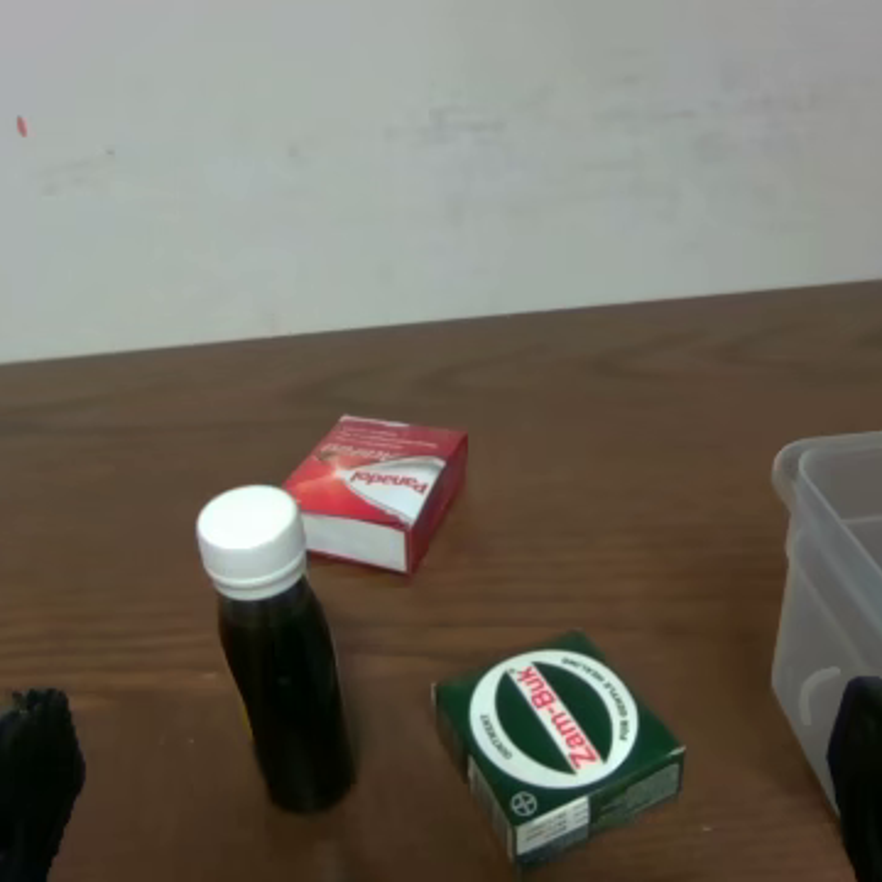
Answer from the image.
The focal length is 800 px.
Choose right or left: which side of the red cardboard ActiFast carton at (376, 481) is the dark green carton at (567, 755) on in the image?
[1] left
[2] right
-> [2]
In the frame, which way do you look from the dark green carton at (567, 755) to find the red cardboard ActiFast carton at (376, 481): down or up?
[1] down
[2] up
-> [2]
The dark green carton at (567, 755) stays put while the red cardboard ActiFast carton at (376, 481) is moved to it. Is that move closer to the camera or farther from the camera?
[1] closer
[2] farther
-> [1]
